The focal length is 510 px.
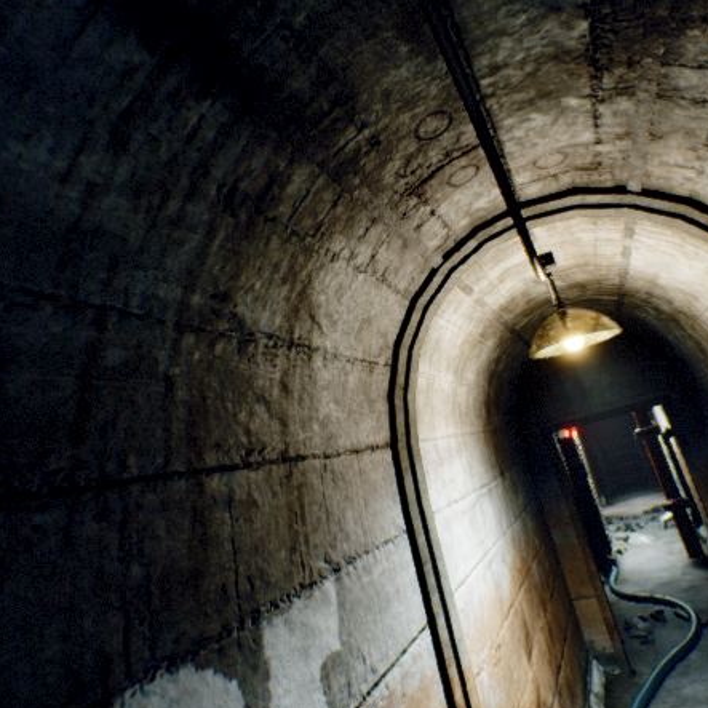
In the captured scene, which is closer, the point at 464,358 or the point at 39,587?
the point at 39,587

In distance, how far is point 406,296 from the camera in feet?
7.17

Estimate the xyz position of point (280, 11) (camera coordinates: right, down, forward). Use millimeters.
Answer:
(-140, -656, 921)

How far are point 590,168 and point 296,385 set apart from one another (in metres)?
1.32

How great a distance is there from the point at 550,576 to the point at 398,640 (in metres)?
3.18

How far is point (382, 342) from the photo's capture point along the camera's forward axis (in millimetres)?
2146

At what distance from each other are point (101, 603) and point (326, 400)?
0.91 m

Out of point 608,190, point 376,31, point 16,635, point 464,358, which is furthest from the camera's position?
point 464,358

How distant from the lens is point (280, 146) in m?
1.18

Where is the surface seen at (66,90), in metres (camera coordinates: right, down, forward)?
(-0.45, -0.42, 0.81)

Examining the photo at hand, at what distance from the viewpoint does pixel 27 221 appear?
848 millimetres

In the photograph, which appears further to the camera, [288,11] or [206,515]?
[206,515]

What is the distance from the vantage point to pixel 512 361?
4712 mm

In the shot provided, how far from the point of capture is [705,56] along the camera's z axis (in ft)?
3.51

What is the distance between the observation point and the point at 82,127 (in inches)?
33.5

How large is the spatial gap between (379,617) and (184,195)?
1435mm

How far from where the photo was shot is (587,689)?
4.32 meters

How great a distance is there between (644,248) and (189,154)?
236 centimetres

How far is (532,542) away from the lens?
4260mm

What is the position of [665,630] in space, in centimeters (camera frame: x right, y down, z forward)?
(319, 278, 533)

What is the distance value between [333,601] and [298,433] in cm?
48

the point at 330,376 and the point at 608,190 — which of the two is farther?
the point at 608,190

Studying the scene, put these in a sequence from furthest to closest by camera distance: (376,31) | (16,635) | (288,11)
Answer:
(376,31)
(288,11)
(16,635)
